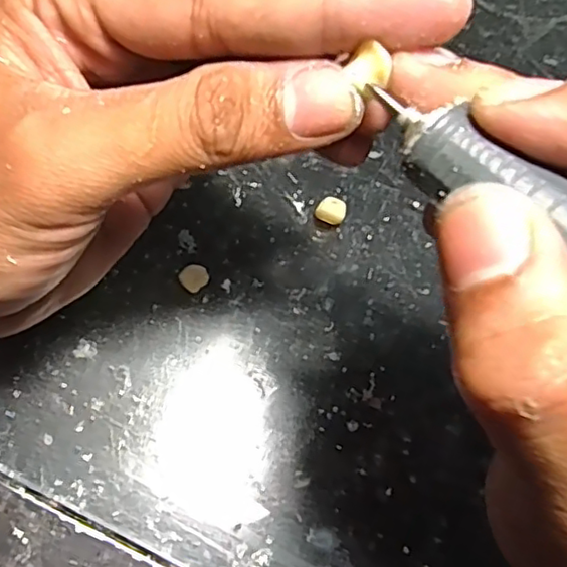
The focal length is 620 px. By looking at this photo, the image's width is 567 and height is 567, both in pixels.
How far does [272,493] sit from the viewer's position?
0.215 m

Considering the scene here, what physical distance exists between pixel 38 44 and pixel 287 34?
0.178 ft

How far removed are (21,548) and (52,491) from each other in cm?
2.0

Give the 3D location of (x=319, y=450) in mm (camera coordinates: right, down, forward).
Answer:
(11, 60, 223)

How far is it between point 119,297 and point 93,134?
115mm

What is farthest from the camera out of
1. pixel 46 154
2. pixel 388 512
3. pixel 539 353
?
pixel 388 512

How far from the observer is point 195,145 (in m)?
0.128

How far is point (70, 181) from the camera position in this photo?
0.397 feet

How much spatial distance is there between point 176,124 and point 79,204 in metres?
0.026

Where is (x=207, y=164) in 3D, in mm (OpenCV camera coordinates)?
(-17, -25, 132)

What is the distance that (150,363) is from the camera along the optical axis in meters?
0.222

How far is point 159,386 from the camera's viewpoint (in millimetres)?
220

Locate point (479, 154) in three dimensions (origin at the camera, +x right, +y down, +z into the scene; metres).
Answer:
(0.032, -0.022, 0.114)

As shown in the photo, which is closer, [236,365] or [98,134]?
[98,134]

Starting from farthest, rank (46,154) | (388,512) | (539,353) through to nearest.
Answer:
(388,512)
(46,154)
(539,353)

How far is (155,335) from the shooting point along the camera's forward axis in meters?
0.226

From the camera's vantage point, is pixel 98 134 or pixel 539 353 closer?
pixel 539 353

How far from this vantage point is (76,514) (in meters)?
0.200

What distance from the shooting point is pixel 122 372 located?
21.8cm

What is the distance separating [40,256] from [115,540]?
0.115 metres

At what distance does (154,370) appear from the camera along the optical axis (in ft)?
0.726

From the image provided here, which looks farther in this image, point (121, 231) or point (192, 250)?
point (192, 250)

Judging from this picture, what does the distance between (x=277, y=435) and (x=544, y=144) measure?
0.473ft
